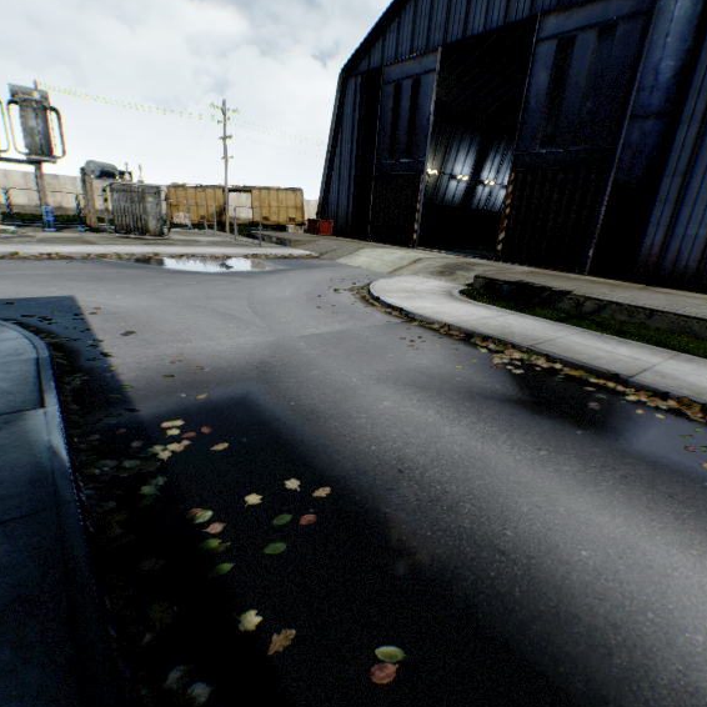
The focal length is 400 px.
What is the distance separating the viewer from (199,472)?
3855 millimetres

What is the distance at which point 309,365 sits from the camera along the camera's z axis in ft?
22.1

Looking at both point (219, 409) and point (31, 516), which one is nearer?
point (31, 516)

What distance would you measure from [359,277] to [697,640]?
14900 millimetres

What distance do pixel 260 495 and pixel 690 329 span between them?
11496mm

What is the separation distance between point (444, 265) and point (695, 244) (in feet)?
29.8

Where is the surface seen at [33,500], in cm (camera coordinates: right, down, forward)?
(-246, 113, 308)

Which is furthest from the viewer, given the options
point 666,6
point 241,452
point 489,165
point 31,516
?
point 489,165

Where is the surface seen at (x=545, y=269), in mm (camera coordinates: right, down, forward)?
(8927, -3911, 18569)

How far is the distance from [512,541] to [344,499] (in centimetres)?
147

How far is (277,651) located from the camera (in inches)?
92.6

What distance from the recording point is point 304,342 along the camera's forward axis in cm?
787

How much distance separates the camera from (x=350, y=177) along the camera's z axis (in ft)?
95.5

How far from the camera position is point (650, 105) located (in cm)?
1496

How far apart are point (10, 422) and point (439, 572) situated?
172 inches

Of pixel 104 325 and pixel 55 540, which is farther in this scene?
pixel 104 325

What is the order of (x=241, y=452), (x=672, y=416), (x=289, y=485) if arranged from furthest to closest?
(x=672, y=416), (x=241, y=452), (x=289, y=485)

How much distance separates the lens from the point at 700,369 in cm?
752

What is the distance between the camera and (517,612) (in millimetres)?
2697

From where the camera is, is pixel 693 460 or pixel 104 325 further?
pixel 104 325

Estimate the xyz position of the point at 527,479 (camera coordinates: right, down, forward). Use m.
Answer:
(1.82, 1.31, 4.15)

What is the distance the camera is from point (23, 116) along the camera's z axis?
20607 millimetres

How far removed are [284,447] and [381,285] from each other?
33.7 ft
